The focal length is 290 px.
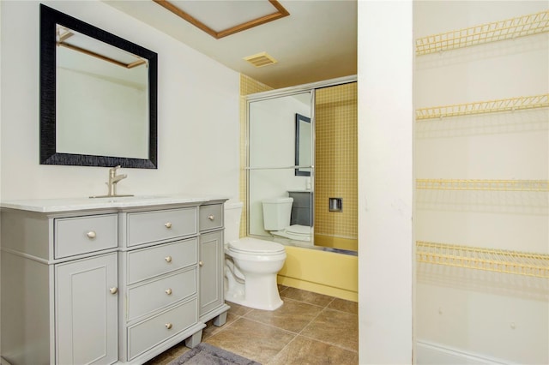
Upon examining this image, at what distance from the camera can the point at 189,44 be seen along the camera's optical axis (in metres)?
2.48

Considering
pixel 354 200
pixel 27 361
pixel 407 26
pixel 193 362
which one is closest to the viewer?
pixel 407 26

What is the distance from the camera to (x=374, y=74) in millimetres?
1153

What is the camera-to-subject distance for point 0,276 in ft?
4.85

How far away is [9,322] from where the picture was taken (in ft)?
4.69

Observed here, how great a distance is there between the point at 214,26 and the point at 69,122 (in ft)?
4.04

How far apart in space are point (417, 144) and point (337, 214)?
6.09 ft

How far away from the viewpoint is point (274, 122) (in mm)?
3182

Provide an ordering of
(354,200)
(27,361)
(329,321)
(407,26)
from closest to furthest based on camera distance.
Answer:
(407,26), (27,361), (329,321), (354,200)

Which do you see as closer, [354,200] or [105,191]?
[105,191]

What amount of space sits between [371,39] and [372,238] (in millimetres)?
787

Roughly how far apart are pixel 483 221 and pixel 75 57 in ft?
8.24

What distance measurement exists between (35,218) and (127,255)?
16.2 inches

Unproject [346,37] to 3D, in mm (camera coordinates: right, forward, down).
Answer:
(584, 2363, -1172)

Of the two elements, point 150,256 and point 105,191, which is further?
point 105,191

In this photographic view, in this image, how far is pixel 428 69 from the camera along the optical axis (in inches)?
66.3

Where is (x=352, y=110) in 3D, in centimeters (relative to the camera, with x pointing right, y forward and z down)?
(89, 331, -82)

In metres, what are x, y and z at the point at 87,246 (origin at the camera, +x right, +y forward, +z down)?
(-0.85, 1.33, 0.29)

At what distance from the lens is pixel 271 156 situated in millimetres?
3180

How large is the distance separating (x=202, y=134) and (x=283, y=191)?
1025 millimetres

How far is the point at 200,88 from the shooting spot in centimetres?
264

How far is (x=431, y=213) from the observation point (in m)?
1.68

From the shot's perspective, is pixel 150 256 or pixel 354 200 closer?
pixel 150 256
